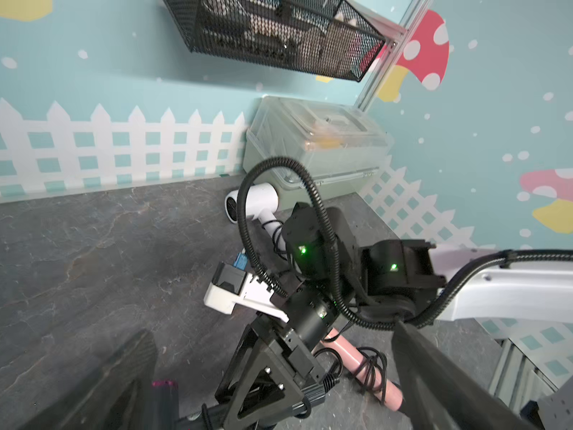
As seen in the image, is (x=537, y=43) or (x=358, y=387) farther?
(x=537, y=43)

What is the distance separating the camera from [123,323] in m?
0.351

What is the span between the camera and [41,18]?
0.992ft

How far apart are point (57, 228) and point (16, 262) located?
0.071m

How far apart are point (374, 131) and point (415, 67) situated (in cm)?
21.8

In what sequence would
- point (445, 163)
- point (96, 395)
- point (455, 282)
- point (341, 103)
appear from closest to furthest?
point (96, 395) < point (455, 282) < point (445, 163) < point (341, 103)

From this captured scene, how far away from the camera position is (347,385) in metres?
0.429

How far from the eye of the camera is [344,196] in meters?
0.832

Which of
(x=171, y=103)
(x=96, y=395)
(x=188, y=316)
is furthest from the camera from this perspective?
(x=171, y=103)

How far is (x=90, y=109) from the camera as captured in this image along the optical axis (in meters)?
0.404

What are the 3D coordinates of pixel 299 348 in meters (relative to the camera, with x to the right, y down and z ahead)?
(0.012, 0.120, 0.237)

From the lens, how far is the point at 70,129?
40.5 centimetres

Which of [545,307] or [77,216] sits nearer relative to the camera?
[545,307]

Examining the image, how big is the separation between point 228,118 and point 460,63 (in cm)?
61.5

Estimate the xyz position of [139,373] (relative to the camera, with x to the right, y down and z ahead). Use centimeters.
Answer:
(-4.9, 4.9, 7.9)

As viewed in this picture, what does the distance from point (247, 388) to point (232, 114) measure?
53.9cm

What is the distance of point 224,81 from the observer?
52.0 cm

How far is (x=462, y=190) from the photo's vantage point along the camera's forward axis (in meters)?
0.696

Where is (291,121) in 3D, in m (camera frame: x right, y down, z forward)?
(0.011, -0.197, 0.535)

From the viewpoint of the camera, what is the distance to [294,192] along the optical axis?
59.3cm

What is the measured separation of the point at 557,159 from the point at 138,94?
0.886 meters

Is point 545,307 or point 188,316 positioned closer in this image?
point 545,307

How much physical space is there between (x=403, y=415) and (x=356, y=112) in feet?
2.336
